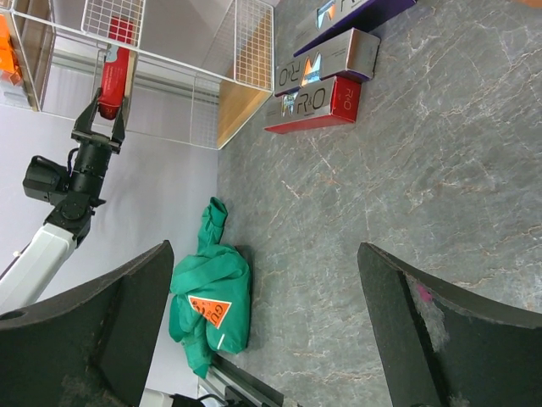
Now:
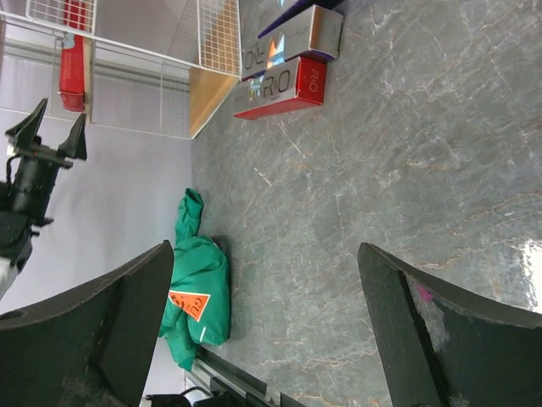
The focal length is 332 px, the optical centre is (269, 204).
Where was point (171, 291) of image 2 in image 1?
[192, 296]
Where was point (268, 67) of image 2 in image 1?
[302, 84]
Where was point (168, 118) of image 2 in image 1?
[197, 128]
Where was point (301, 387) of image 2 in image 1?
[320, 400]
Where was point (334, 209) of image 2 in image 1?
[363, 224]
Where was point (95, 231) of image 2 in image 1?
[121, 233]
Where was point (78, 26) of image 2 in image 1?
[125, 40]
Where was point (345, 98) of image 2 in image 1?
[379, 117]
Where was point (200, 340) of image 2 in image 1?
[217, 347]
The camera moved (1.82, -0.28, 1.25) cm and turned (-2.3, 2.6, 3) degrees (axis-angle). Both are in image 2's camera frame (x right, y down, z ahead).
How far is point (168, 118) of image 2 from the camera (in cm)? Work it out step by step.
Same point in image 1: (197, 128)
Lens distortion: small
Without the rotation = (197, 128) rotated by (2.3, -2.6, -3) degrees = (176, 117)
Shift in x = 176 - 168 = 8 px, too small to triangulate
Depth by eye: about 90.3 cm
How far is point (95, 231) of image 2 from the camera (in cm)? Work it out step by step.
Same point in image 1: (121, 233)
Lens distortion: small
Without the rotation = (121, 233) rotated by (2.3, -2.6, -3) degrees = (104, 228)
Shift in x = 104 - 95 = 9 px, too small to triangulate
Depth by eye: about 78.1 cm
